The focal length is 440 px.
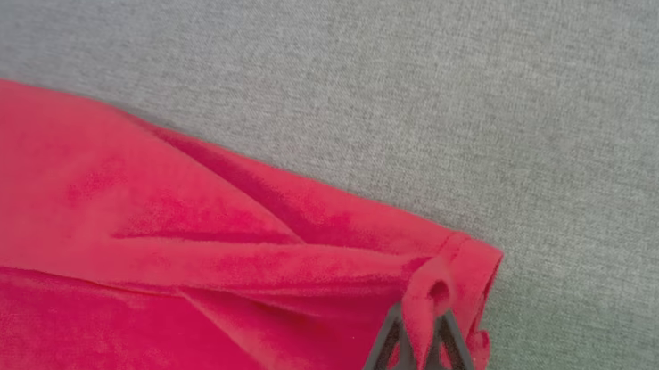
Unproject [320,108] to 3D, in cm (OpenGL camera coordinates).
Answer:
(-0.3, 3.0, -18.1)

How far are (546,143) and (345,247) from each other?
88 millimetres

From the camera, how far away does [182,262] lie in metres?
0.152

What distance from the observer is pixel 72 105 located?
0.605 feet

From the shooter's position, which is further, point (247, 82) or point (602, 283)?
point (247, 82)

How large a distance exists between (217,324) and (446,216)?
8.8 cm

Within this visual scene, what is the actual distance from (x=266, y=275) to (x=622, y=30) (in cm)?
17.1

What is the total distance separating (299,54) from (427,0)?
58 millimetres

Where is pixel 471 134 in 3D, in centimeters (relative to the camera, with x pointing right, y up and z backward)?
(5.4, 2.0, -16.7)

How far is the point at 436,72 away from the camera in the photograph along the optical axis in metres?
0.177

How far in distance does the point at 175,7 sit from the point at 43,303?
0.418ft

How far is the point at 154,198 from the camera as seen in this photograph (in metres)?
0.162

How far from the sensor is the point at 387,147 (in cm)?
17.1

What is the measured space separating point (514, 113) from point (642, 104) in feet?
0.169

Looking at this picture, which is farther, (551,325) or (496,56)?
(496,56)

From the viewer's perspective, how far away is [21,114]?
0.187 meters

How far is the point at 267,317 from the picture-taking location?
152 mm

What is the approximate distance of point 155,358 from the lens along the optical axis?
6.24 inches

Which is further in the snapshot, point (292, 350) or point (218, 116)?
point (218, 116)

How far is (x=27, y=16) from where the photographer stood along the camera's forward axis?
222mm

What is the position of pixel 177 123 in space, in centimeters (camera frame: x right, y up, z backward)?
(-5.8, 2.3, -19.0)
